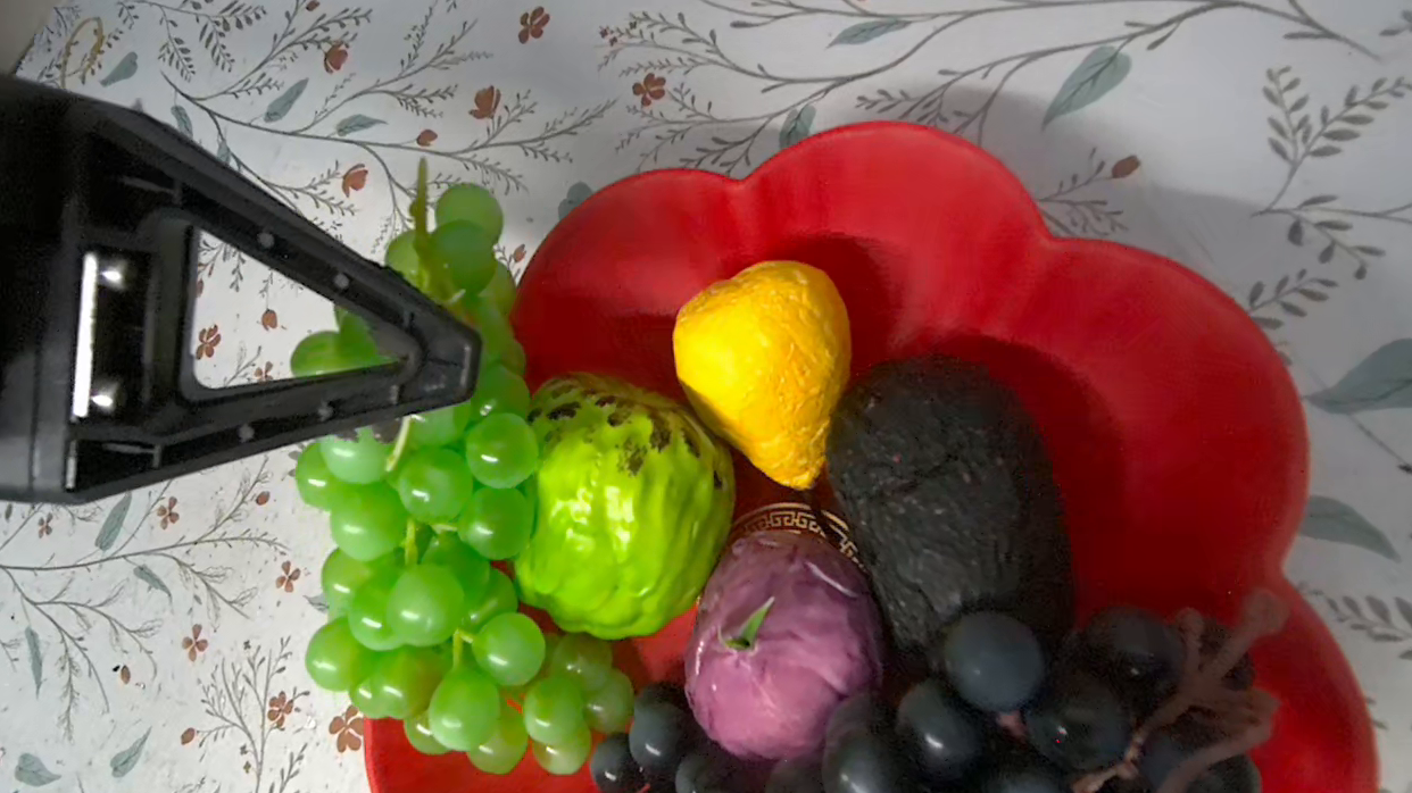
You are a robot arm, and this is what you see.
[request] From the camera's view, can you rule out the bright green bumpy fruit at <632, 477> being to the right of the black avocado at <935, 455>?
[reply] yes
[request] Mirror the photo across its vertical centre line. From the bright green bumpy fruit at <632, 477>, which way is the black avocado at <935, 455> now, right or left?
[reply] left
